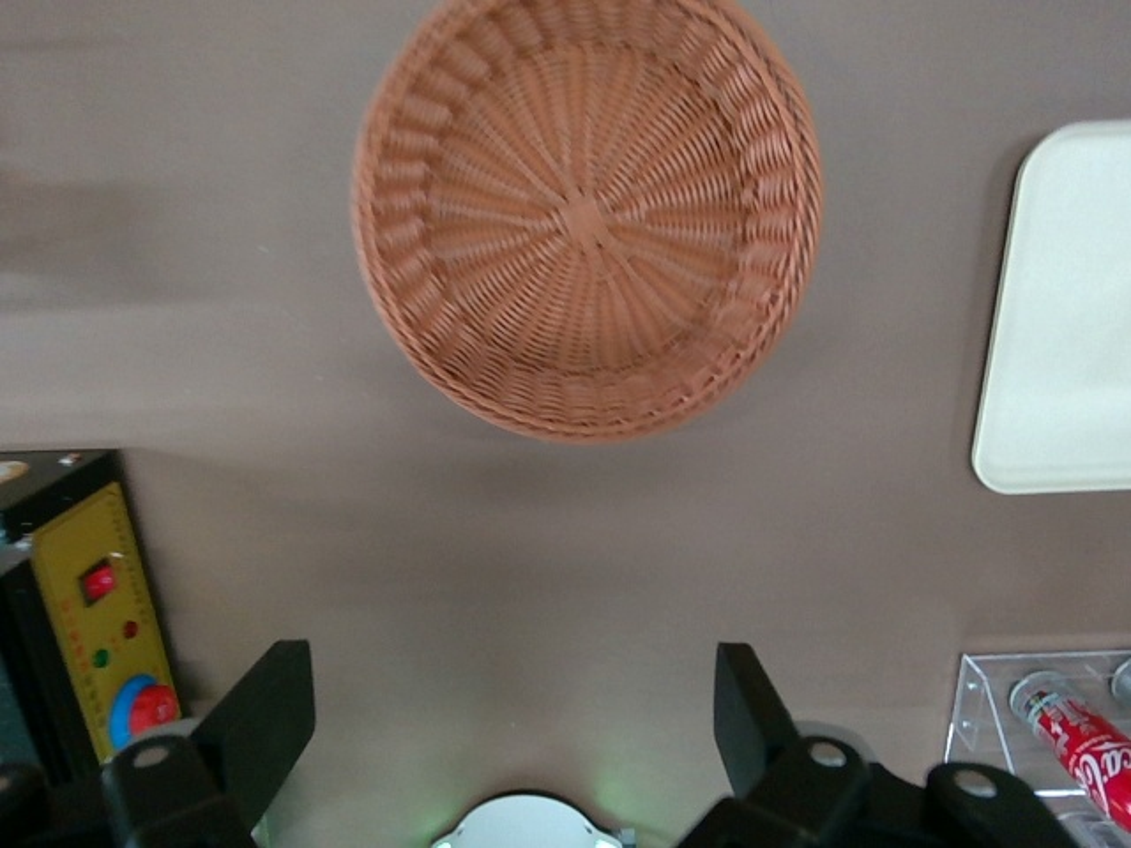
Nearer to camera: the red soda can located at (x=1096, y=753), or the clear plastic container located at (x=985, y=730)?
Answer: Between the red soda can located at (x=1096, y=753) and the clear plastic container located at (x=985, y=730), the one more in the foreground is the red soda can.
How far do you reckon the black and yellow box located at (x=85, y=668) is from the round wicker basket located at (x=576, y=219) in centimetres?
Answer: distance from the black and yellow box located at (x=85, y=668) to the round wicker basket located at (x=576, y=219) is roughly 47.4 centimeters
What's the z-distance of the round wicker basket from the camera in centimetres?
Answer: In camera coordinates, the round wicker basket has a depth of 47.1 centimeters.
